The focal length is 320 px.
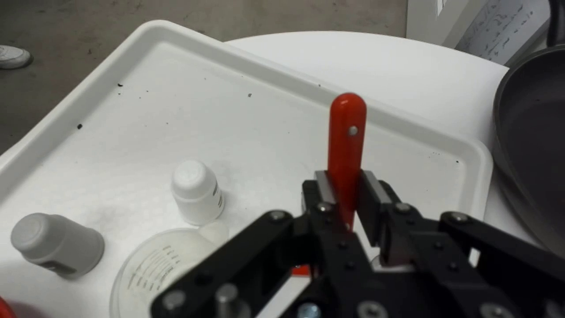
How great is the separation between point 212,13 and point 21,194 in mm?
1491

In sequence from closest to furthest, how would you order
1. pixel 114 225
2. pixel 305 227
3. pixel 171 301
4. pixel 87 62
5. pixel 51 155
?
1. pixel 171 301
2. pixel 305 227
3. pixel 114 225
4. pixel 51 155
5. pixel 87 62

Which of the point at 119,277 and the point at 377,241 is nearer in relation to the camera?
the point at 377,241

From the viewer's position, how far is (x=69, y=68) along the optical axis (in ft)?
4.549

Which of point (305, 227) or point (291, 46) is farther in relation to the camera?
point (291, 46)

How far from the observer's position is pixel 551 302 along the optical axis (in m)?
0.094

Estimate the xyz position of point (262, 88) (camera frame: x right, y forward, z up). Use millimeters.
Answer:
(-23, 405, 88)

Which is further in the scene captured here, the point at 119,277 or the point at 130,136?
the point at 130,136

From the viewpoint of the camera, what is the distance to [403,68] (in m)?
0.435

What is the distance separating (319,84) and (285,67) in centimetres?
4.9

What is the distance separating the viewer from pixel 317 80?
1.253 ft

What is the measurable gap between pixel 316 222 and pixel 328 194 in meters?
0.026

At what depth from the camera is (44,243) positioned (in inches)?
9.46

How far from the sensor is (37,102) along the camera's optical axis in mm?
1298

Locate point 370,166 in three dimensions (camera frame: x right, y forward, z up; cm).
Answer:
(9.8, 35.8, -0.9)

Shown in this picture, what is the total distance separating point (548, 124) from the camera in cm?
38.8

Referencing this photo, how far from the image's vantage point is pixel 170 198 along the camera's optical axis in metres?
0.331

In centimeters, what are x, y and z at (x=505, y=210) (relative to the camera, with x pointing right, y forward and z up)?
(23.7, 34.3, -5.5)

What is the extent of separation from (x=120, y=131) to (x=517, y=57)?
1224 mm

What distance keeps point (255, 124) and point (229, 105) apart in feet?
0.139

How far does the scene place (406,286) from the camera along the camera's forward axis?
3.58 inches

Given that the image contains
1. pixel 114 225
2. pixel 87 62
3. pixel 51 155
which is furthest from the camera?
pixel 87 62

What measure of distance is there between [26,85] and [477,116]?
1.616m
